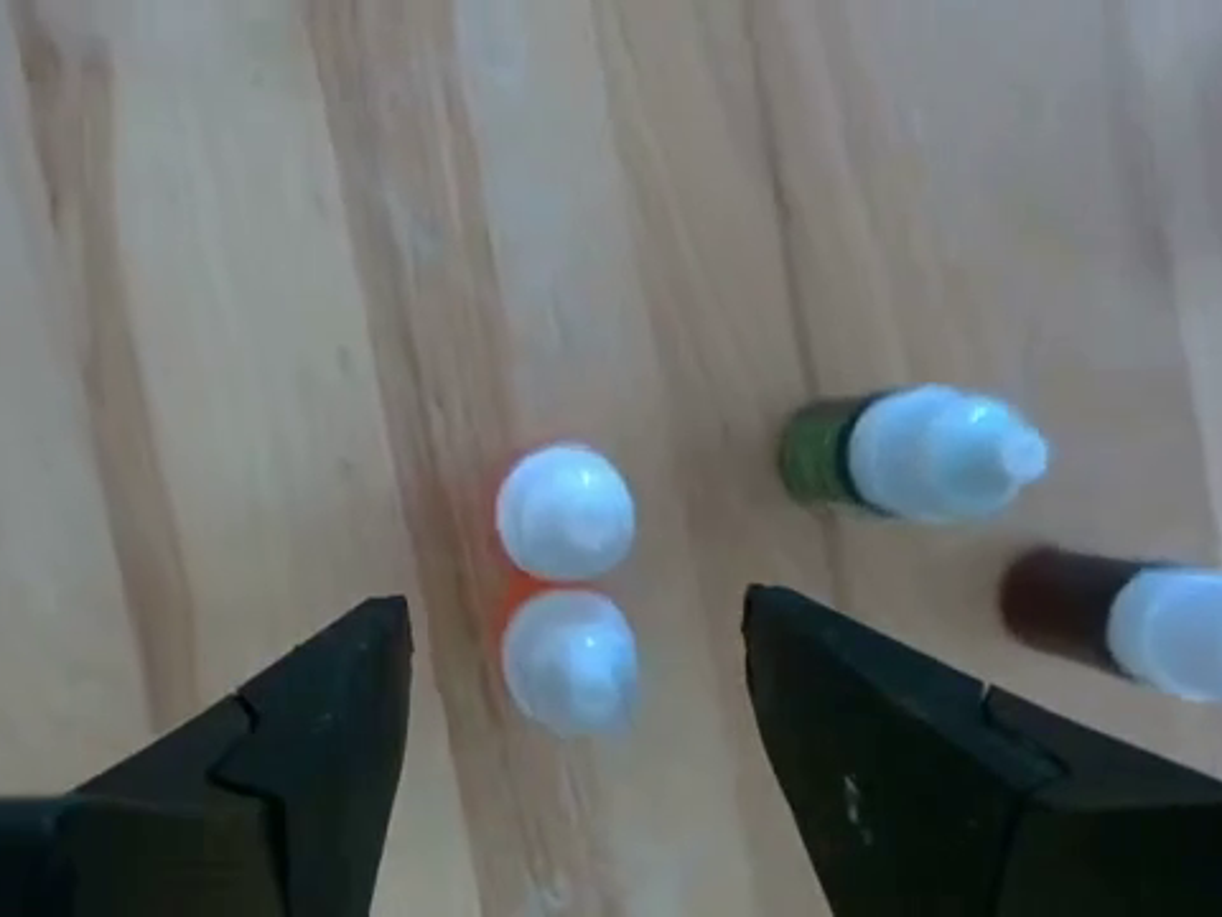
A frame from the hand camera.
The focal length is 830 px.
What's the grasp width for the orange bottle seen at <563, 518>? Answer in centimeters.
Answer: 1.7 cm
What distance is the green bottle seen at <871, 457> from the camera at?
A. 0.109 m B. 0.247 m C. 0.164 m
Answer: A
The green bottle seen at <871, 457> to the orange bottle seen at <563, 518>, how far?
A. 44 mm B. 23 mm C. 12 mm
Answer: A
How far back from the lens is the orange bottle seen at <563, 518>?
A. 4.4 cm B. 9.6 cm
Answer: B
